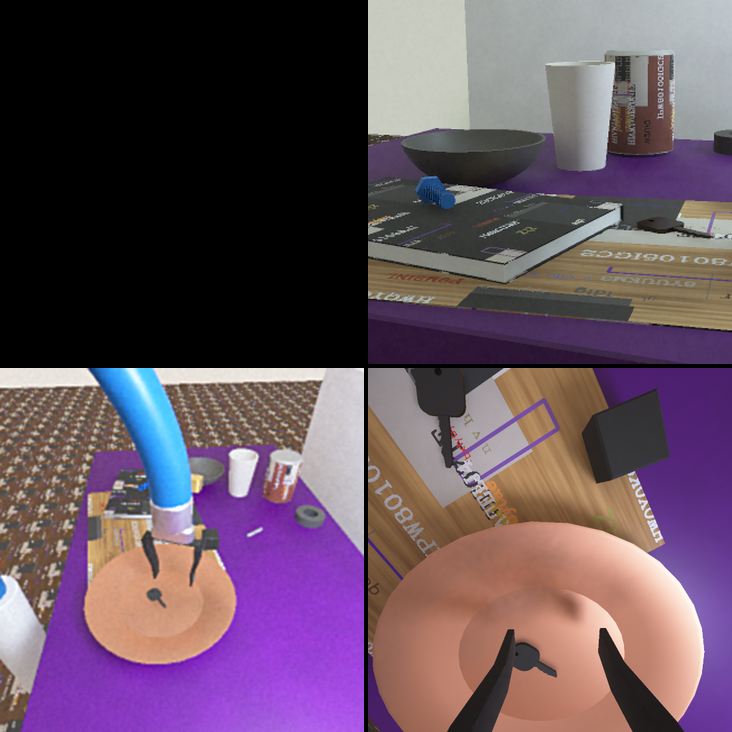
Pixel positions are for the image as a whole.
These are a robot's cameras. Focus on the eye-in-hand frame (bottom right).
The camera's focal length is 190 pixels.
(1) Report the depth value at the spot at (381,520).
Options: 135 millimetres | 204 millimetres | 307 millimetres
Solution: 135 millimetres
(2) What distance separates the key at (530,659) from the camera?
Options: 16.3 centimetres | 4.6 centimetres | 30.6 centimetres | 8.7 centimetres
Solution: 16.3 centimetres
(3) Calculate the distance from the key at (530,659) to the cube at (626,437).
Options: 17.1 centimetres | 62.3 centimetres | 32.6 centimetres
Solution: 17.1 centimetres
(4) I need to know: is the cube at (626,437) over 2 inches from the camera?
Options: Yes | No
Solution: Yes
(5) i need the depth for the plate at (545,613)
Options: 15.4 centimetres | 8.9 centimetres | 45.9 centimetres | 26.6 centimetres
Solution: 15.4 centimetres
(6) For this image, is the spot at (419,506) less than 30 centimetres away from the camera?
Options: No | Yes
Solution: Yes
